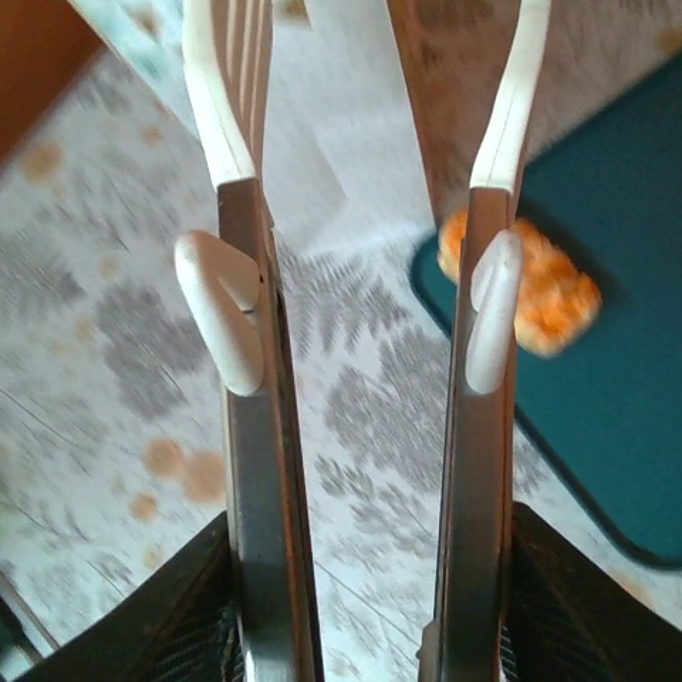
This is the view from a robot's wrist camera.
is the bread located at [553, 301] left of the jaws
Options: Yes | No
No
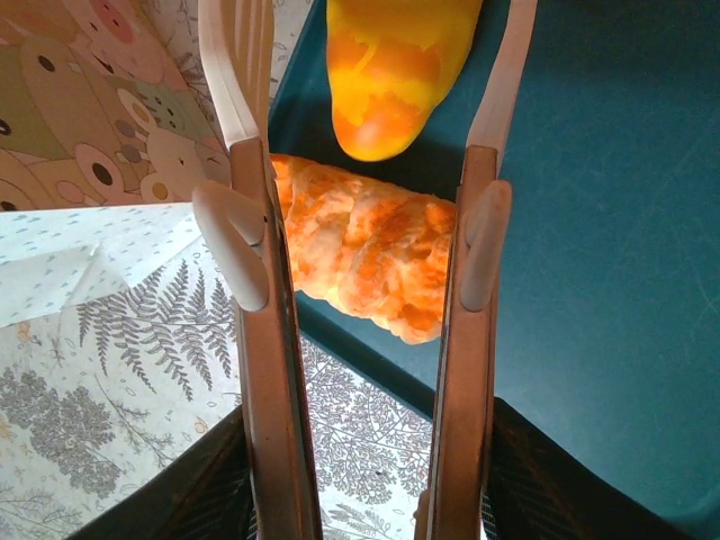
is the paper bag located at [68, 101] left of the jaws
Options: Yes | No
Yes
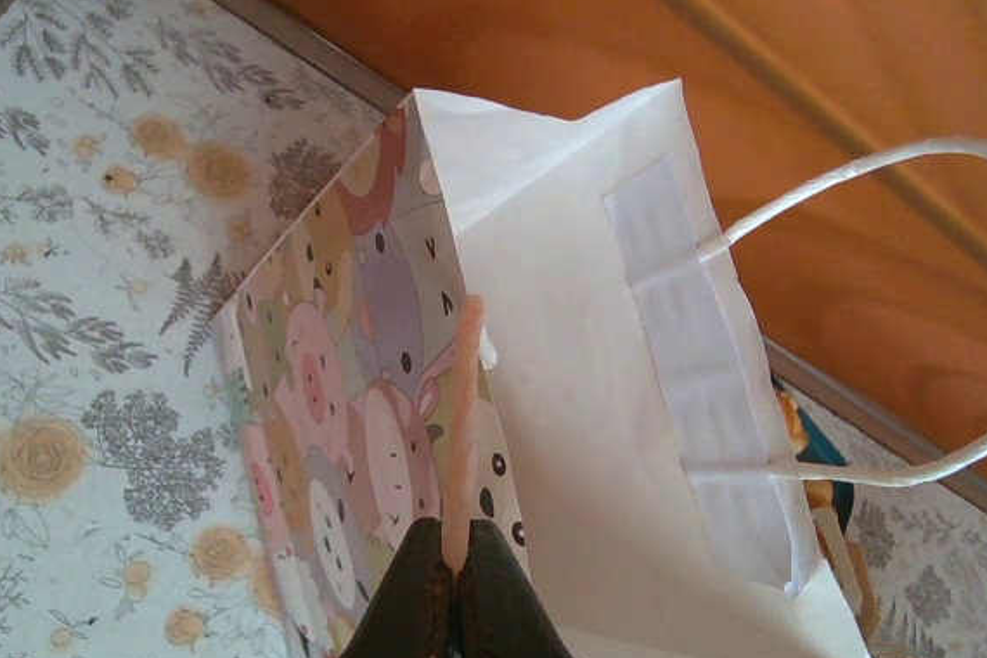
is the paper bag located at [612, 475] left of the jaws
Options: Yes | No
No
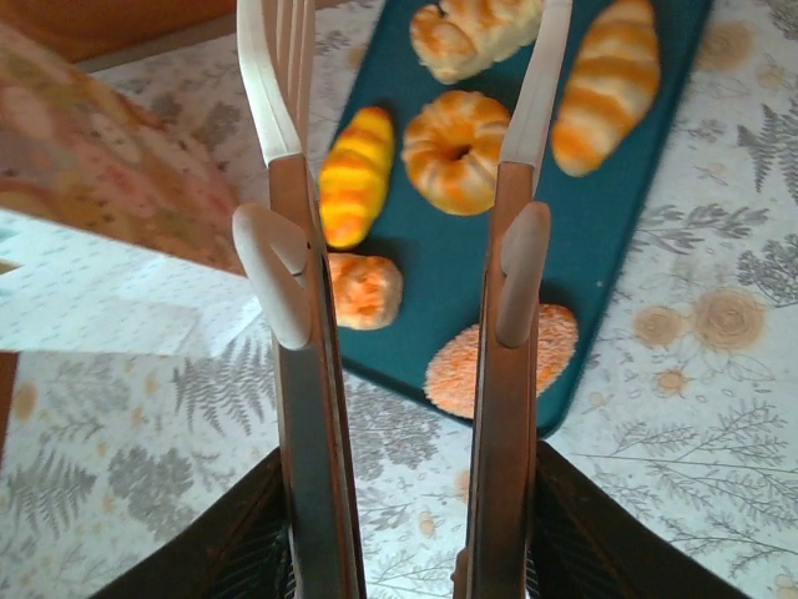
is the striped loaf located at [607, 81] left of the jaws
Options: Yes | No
No
